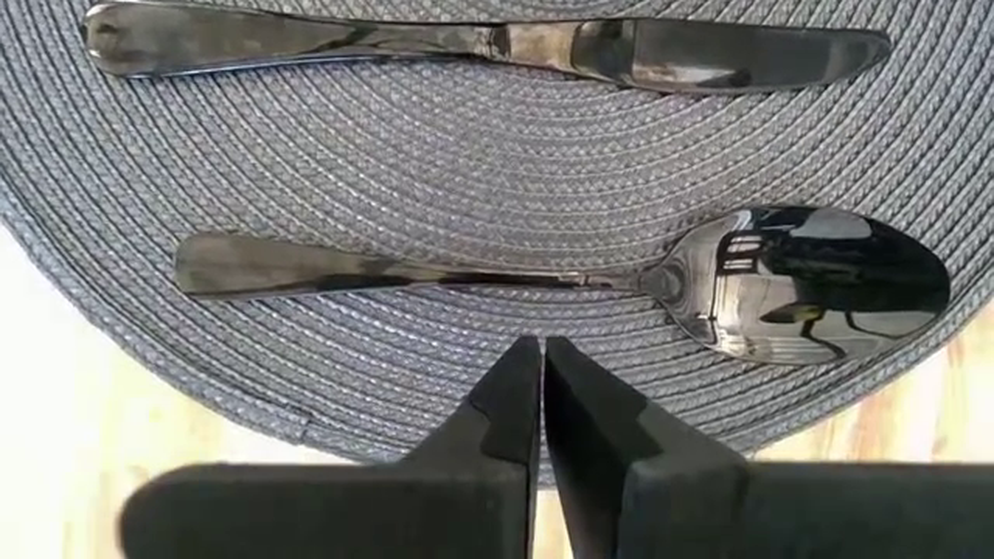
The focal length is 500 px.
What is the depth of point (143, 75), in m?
0.135
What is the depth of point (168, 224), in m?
0.138
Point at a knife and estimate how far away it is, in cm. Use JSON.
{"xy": [483, 45], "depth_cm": 13.7}
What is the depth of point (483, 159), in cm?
14.0
